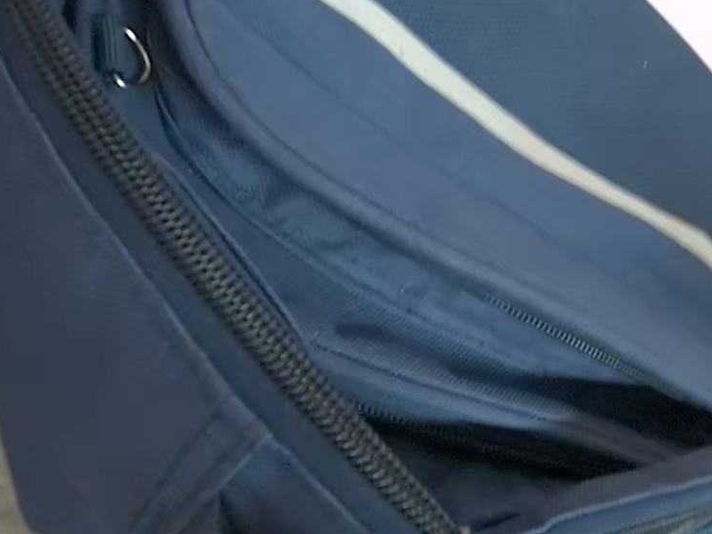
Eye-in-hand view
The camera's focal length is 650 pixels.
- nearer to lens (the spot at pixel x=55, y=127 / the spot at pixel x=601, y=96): spot at pixel x=55, y=127
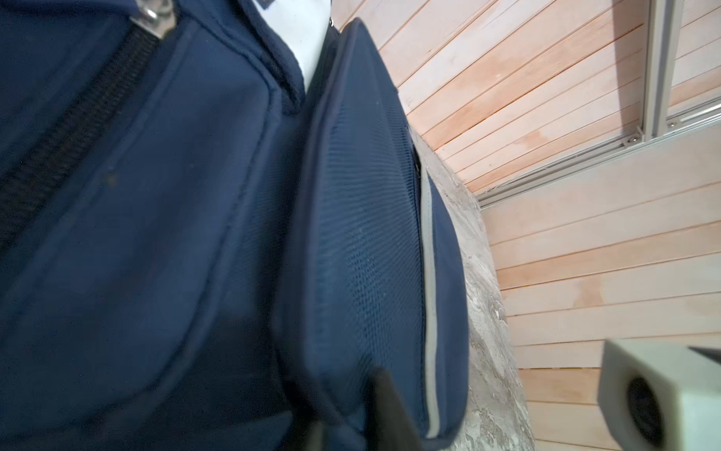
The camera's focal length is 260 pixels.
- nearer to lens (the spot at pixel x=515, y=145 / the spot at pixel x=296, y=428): spot at pixel x=296, y=428
